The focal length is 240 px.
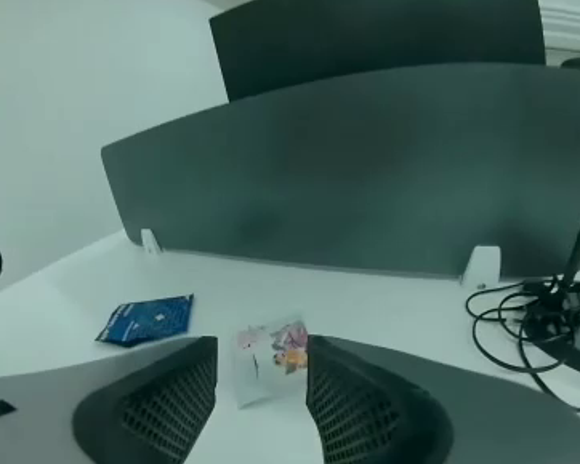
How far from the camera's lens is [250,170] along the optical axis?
0.320 meters

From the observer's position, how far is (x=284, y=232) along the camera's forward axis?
347mm

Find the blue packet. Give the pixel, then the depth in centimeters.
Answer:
(145,317), 27.1 centimeters

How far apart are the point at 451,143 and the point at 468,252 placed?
0.428 feet

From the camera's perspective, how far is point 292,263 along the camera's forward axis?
0.384 metres

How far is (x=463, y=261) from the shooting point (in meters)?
0.270

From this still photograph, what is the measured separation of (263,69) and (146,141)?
0.836ft

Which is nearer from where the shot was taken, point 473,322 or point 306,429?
point 306,429

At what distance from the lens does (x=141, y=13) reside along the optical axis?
122.0 cm

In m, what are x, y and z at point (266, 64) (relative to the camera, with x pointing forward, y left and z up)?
(0.390, 0.037, 0.311)

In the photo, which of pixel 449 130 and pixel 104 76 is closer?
pixel 449 130

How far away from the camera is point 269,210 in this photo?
33.8 cm

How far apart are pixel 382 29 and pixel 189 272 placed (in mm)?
520

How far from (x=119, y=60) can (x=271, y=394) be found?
6.398 ft

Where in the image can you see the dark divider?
(391, 165)

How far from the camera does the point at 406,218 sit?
27.5 centimetres

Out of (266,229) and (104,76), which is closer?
(266,229)

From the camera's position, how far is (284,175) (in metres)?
0.306

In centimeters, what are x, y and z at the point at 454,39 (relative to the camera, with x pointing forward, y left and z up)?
(28.6, -27.2, 29.9)
